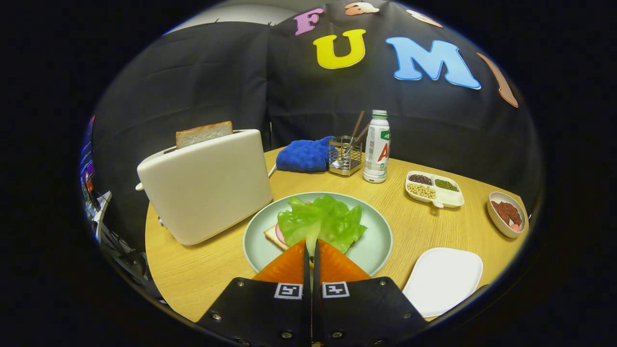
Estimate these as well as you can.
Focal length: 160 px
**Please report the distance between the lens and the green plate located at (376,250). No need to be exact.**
17 cm.

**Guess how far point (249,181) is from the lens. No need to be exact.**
25 cm.

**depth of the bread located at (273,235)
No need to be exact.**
19 cm.

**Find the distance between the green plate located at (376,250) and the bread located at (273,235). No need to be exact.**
14 cm.

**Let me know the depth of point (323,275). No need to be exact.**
8 cm.

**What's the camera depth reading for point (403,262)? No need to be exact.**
16 cm.

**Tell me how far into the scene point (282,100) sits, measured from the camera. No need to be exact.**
83 cm.

